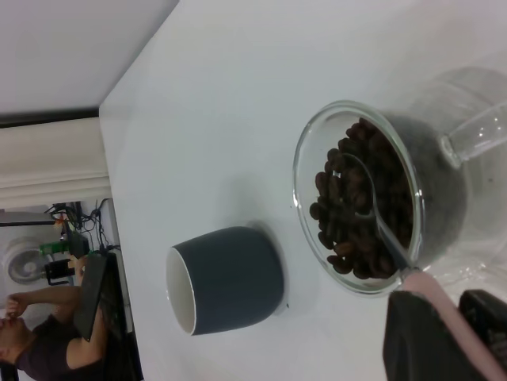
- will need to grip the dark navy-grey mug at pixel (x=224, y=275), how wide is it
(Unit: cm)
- About 11.0 cm.
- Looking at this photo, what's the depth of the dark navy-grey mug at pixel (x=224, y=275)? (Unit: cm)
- About 40.6 cm.
